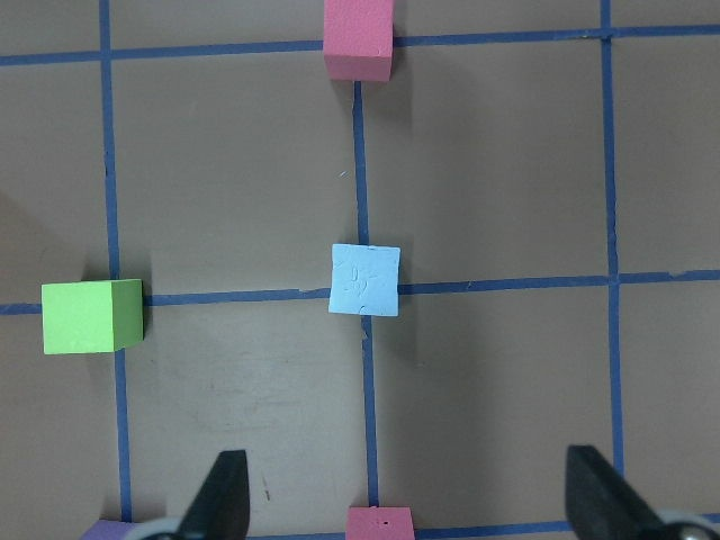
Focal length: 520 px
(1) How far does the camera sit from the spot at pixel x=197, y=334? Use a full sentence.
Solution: In camera coordinates, the spot at pixel x=197, y=334 has a depth of 50.3 cm.
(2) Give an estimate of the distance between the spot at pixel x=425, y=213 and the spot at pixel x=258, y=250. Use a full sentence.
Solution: In the real scene, the spot at pixel x=425, y=213 and the spot at pixel x=258, y=250 are separated by 16.5 cm, point to point.
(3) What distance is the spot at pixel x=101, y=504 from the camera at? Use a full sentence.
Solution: The distance between the lens and the spot at pixel x=101, y=504 is 50.3 cm.
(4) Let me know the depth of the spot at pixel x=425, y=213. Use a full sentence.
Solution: The depth at the spot at pixel x=425, y=213 is 50.2 cm.
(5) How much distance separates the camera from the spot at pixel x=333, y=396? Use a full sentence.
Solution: Seen from the camera, the spot at pixel x=333, y=396 lies at a depth of 50.3 cm.
